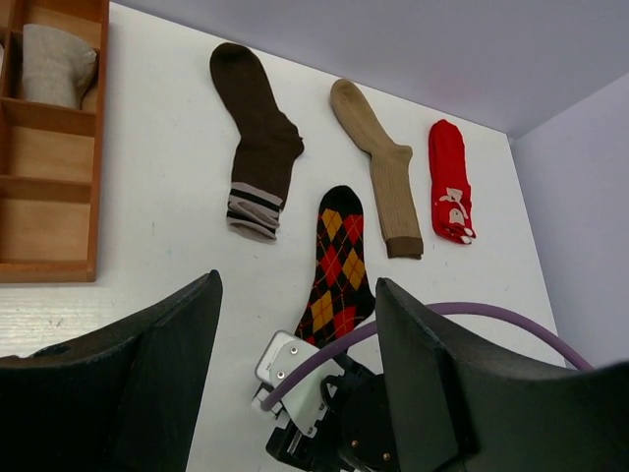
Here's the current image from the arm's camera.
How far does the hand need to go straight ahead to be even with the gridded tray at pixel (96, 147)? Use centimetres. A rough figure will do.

25 centimetres from the fingertips.

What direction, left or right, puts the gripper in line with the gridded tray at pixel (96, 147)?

From what I can see, left.

